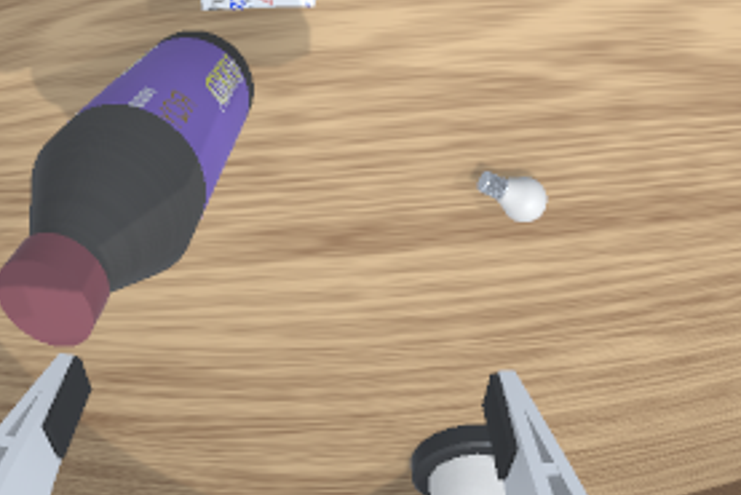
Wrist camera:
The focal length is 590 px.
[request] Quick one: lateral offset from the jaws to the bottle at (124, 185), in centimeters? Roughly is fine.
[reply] The TCP must translate sideways to align with the bottle at (124, 185), by 5 cm left.
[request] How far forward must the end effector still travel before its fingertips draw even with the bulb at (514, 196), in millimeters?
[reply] The bulb at (514, 196) lies ahead of the gripper tips, along the gripper axis, by 178 mm.
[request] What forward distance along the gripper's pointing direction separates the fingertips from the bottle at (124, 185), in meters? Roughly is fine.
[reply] Moving straight along its axis, the tool tip reaches the level of the bottle at (124, 185) after 0.07 m.
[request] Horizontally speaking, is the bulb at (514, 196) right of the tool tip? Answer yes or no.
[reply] yes
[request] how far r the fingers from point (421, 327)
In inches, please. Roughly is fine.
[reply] The gap between the jaw tips and point (421, 327) is about 11 in.
